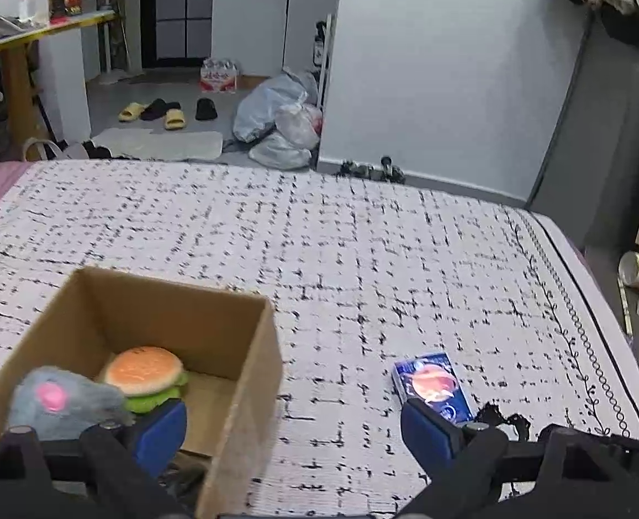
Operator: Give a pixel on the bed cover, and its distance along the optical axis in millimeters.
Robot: [328, 248], 499 mm
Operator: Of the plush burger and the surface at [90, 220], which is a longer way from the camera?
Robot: surface at [90, 220]
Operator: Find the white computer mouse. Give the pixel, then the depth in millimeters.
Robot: Can't see any white computer mouse
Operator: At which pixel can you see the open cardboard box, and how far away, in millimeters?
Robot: [245, 380], 205 mm
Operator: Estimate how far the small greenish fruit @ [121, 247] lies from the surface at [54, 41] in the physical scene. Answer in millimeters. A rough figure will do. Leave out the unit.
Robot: Not in the image
